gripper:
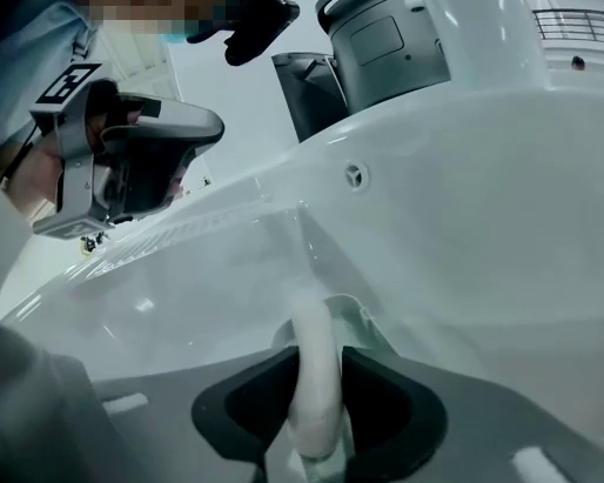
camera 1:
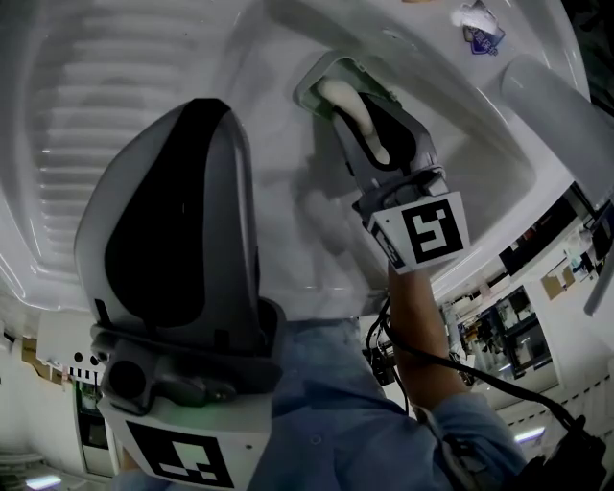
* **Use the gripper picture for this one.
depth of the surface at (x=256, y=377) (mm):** 63
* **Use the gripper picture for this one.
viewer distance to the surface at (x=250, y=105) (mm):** 373
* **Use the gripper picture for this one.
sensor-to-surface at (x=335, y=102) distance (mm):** 730
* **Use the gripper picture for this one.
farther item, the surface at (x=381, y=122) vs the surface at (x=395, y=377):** surface at (x=381, y=122)
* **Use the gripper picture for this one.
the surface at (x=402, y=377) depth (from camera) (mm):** 53
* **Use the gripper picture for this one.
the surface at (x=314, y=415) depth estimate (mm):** 68
